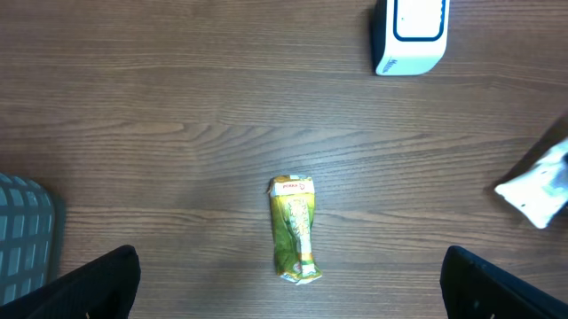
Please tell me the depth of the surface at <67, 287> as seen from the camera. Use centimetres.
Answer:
~6.6 centimetres
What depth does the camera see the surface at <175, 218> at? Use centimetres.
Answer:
~39.7 centimetres
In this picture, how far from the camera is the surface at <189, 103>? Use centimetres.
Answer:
~42.1 centimetres
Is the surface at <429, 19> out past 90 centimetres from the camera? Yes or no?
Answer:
no
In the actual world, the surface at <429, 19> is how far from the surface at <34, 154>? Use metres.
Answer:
~0.576 metres
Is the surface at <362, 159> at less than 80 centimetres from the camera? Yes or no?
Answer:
yes
